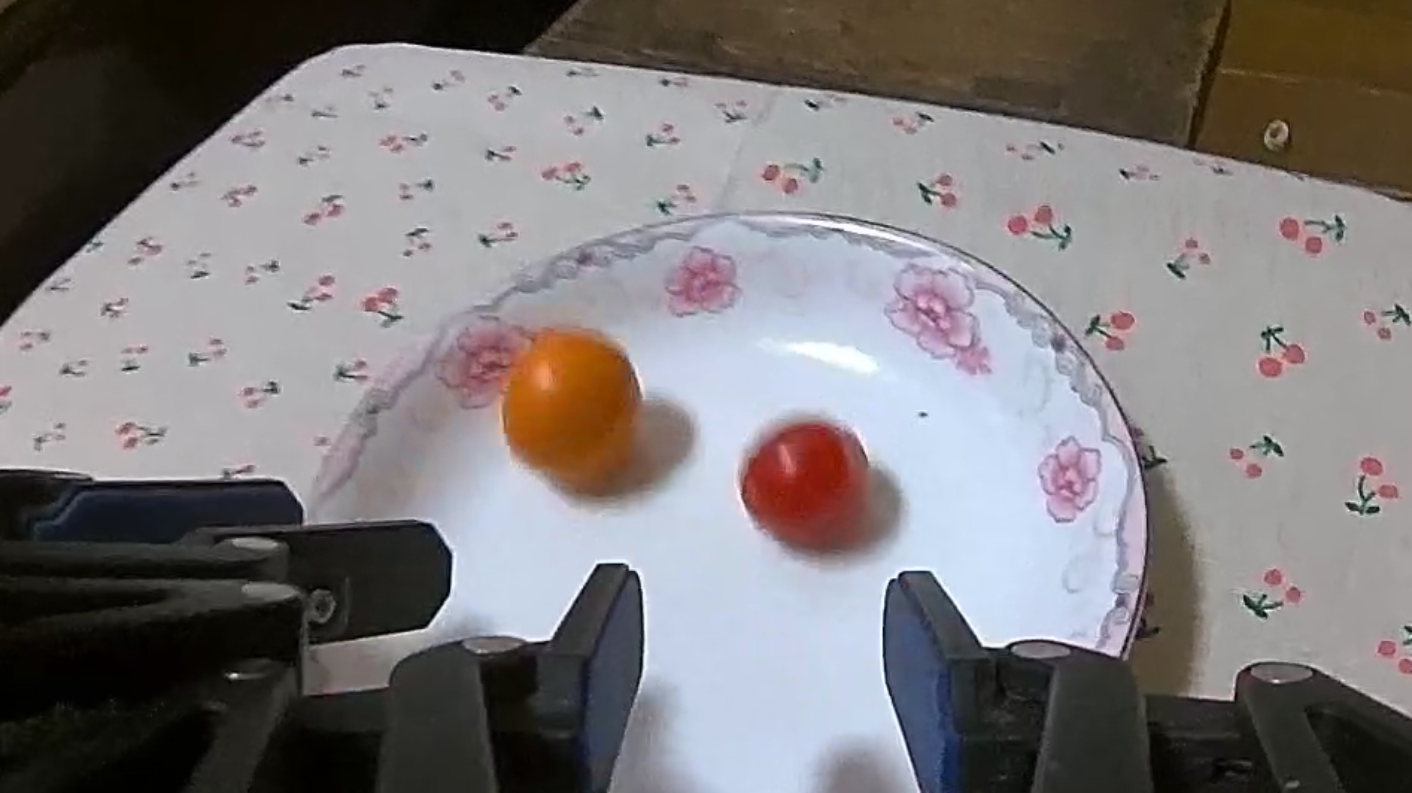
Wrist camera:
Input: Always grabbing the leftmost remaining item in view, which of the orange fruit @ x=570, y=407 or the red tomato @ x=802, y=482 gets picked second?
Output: The red tomato.
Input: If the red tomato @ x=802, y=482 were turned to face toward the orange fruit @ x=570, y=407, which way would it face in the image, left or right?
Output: Left.
